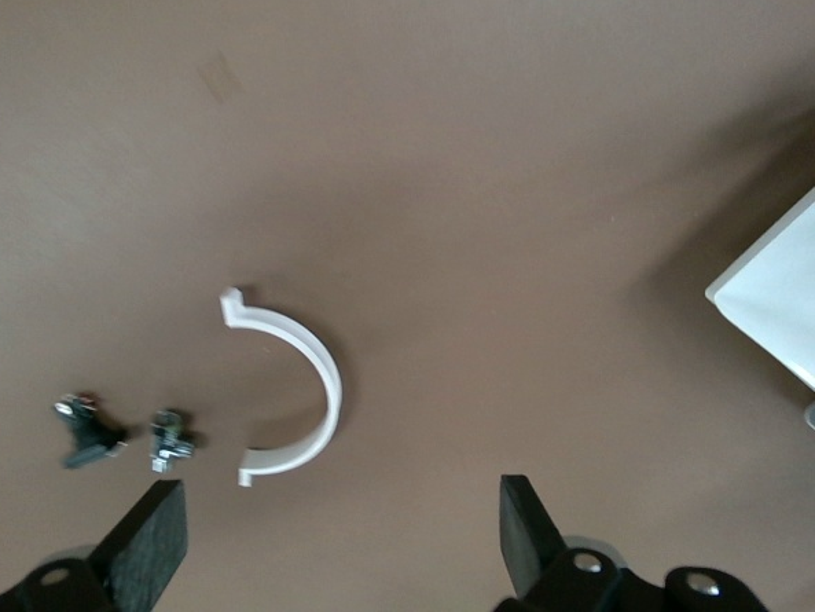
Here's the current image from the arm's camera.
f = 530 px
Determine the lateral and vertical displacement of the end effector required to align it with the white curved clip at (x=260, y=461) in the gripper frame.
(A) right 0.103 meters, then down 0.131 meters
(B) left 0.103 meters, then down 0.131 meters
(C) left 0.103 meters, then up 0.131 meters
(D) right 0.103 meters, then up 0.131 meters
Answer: B
